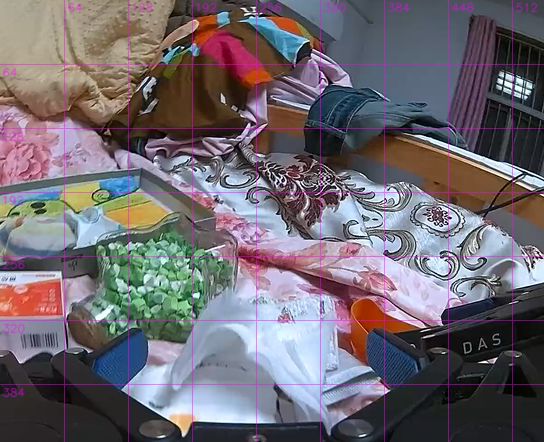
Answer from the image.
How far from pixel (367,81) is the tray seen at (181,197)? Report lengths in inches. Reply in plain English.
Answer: Measured point to point, the tray seen at (181,197) and pixel (367,81) are 110.6 in apart.
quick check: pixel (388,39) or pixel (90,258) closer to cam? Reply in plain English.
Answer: Between pixel (388,39) and pixel (90,258), the one closer to the camera is pixel (90,258).
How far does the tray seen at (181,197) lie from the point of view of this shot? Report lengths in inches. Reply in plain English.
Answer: From the lens, the tray seen at (181,197) is about 19.0 in away.
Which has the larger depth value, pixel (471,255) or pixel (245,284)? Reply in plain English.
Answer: Between pixel (471,255) and pixel (245,284), the object deeper in the scene is pixel (471,255).
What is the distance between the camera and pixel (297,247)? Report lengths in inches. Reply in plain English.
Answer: The estimated depth of pixel (297,247) from the camera is 16.7 in.
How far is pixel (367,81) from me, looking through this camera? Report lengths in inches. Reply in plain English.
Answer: Pixel (367,81) is at a depth of 110.5 in.
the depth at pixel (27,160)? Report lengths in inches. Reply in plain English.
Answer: The estimated depth of pixel (27,160) from the camera is 20.3 in.
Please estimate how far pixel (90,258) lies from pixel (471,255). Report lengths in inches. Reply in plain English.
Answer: Between pixel (90,258) and pixel (471,255), the distance is 18.6 in.
